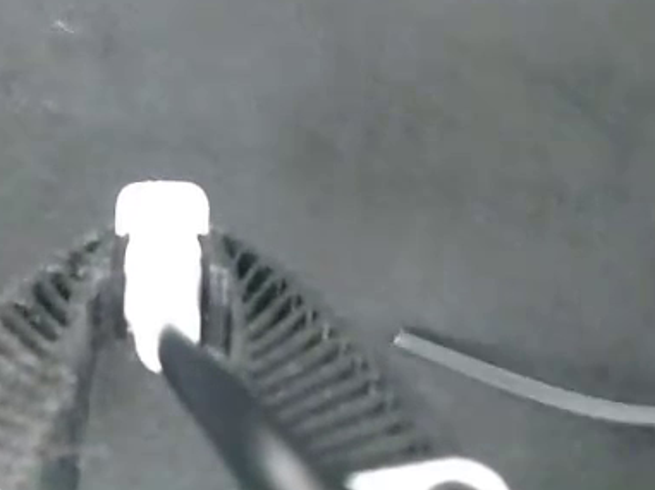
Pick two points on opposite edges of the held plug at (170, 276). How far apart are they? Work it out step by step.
Real size ≈ 1.2 cm
Endpoints: (124, 276), (202, 276)
Size in the image = 202 − 124 = 78 px
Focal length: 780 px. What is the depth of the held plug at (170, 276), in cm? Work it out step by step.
Distance from the camera = focal length × real size / size in the image = 780 × 1.2 / 78 = 12.0 cm
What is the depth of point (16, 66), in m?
0.181
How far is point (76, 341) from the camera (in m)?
0.099
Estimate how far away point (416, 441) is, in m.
0.083
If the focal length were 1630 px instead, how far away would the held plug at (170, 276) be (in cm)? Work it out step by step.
Distance from the camera = focal length × real size / size in the image = 1630 × 1.2 / 78 = 25.1 cm
